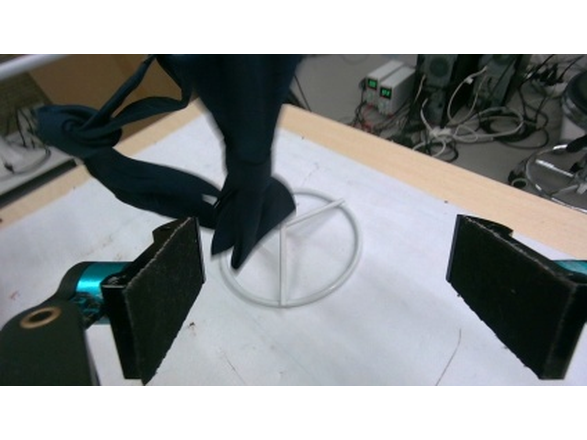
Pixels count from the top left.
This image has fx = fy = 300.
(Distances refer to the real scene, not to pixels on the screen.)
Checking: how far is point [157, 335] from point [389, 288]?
20.9 cm

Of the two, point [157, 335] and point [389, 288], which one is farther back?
point [389, 288]

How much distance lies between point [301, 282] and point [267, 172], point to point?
16.2 cm

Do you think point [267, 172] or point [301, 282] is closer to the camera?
point [267, 172]

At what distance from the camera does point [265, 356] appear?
22.7 cm

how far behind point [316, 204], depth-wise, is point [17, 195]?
126.3 cm

